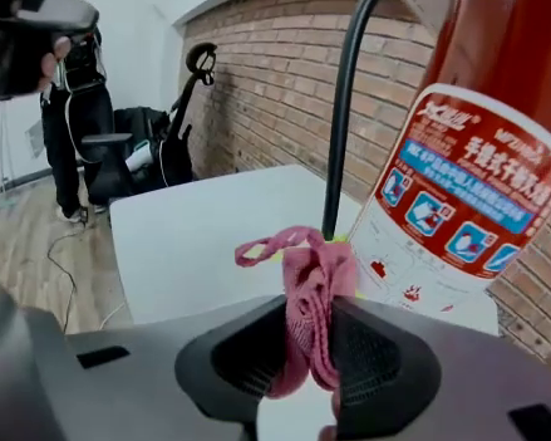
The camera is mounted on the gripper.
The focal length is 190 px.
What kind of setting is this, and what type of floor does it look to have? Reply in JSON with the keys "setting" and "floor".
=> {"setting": "indoor room", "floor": "wood-look"}
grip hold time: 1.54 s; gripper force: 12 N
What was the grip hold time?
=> 1.54 s
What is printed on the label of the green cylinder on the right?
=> The cylinder on the right is red, not green, and its label has Chinese text and small blue pictures.
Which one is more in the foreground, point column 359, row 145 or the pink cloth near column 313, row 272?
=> pink cloth near column 313, row 272
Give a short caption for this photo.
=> Gripper holding a pink cloth near a red cylinder
